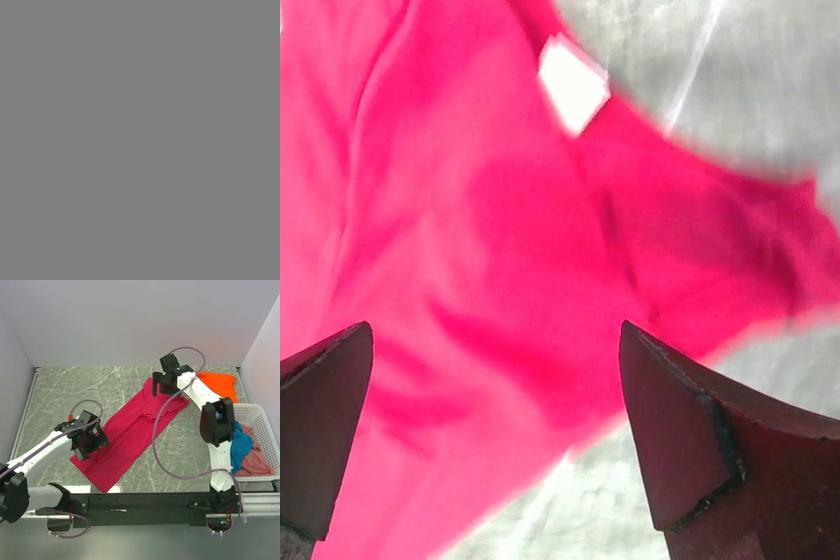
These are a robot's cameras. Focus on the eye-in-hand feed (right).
Question: How far is it, along the gripper's heading, from the fingertips to the white neck label seen at <573, 82>? (in mm)
Answer: around 88 mm

Question: L/R offset to the white neck label seen at <573, 82> from the tips? (in mm)
Answer: right: 29 mm

